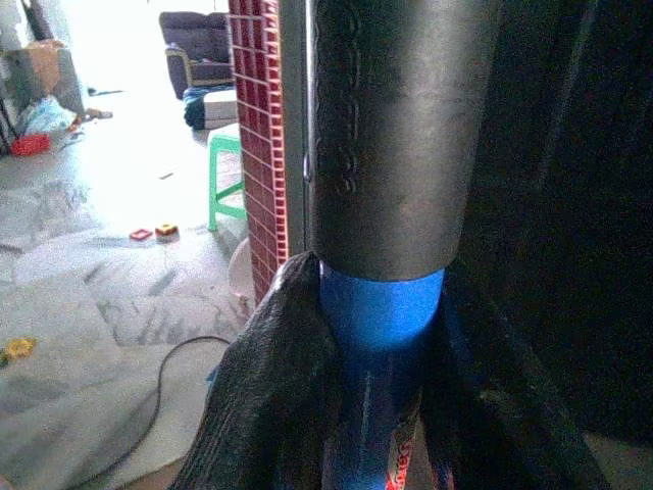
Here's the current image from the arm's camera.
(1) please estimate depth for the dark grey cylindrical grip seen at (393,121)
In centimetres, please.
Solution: 5.7 cm.
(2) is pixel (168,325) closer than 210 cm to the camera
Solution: yep
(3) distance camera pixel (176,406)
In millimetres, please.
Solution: Roughly 1006 mm from the viewpoint.
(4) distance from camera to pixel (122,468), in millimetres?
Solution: It's roughly 884 mm from the lens.
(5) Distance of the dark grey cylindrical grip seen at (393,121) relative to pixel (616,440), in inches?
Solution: It comes to 46.0 in.
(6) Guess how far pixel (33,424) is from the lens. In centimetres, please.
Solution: Depth: 96.8 cm.
